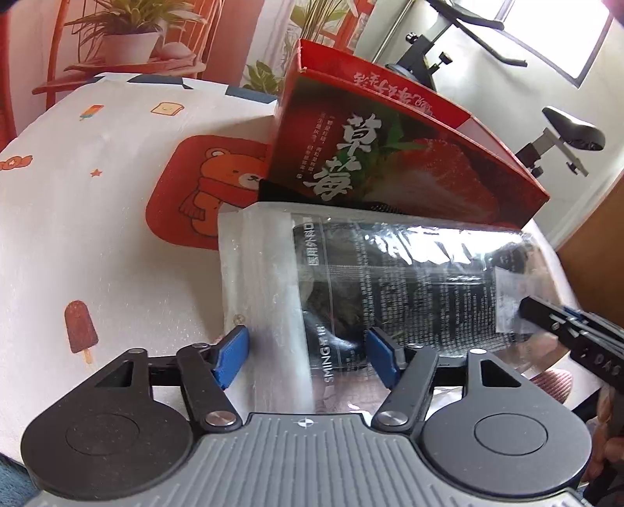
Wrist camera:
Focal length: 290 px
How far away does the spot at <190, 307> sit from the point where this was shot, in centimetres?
18.3 cm
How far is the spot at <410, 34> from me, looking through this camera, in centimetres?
84.2 cm
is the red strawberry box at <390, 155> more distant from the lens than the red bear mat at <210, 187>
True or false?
false
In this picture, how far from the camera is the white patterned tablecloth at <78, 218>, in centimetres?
18.8 cm
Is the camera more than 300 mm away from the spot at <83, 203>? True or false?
false
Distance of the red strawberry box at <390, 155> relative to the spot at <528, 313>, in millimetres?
173 mm
